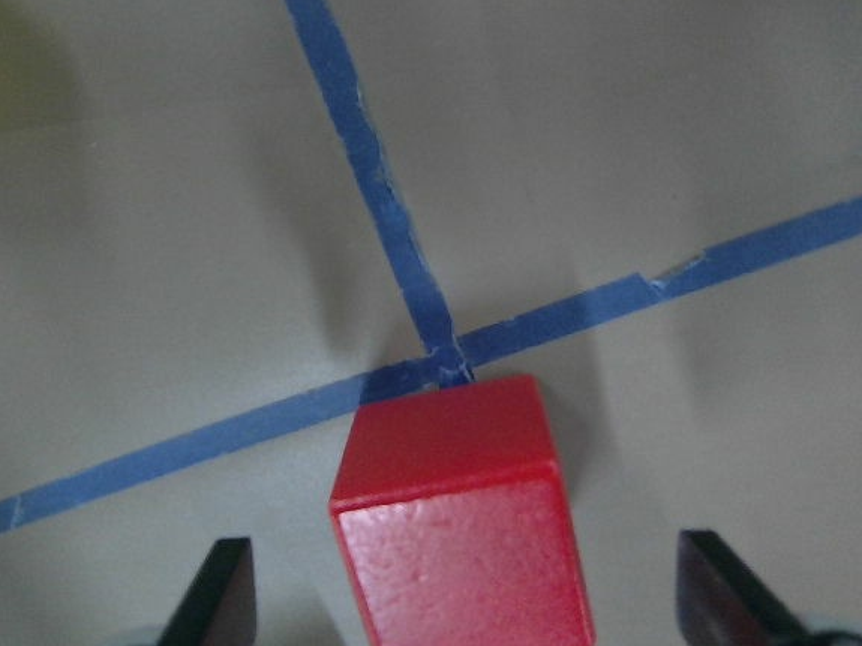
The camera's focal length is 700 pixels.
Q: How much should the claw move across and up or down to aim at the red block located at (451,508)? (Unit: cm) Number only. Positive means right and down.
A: [-0.3, -1.5]
